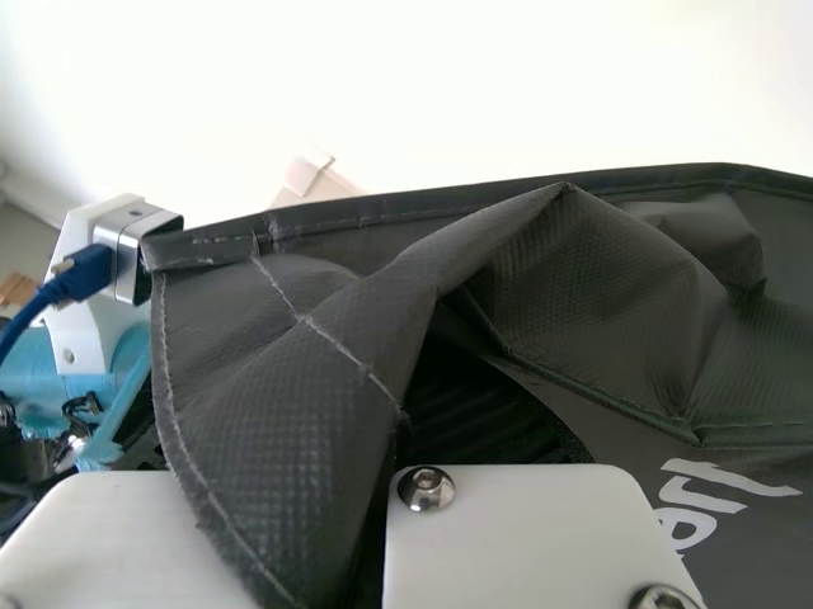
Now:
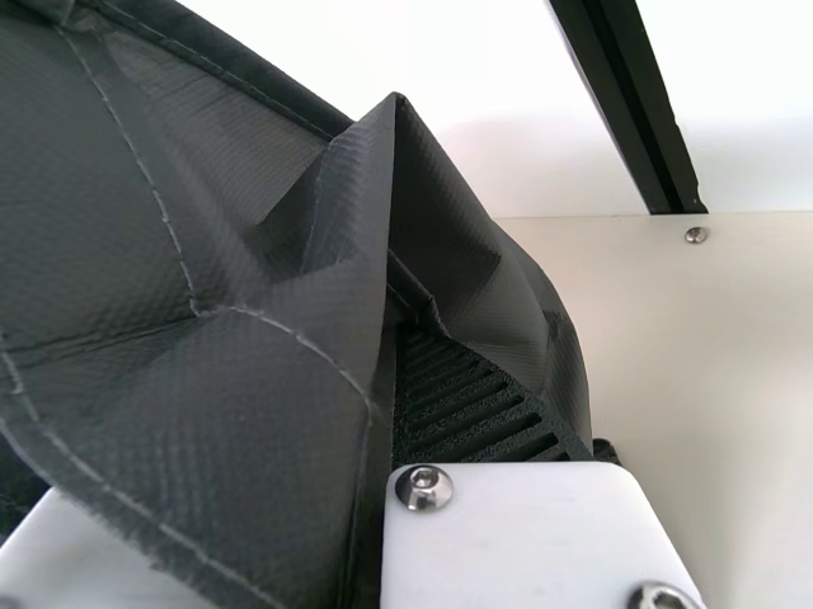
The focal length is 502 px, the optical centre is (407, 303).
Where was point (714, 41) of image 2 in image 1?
out of view
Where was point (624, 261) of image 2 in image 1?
out of view
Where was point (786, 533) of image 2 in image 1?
out of view
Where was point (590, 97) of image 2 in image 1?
out of view
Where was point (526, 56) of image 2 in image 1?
out of view
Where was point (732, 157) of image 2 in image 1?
out of view
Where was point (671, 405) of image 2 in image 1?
out of view
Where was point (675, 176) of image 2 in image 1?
out of view
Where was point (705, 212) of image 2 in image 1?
out of view
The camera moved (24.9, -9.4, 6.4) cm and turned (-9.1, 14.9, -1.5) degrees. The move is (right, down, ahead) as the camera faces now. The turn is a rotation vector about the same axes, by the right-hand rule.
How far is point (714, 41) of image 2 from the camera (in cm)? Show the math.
In image 1: out of view, so can't triangulate
Depth ≈ 23.8 cm
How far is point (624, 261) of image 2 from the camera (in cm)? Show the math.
In image 1: out of view, so can't triangulate
Depth ≈ 36.8 cm
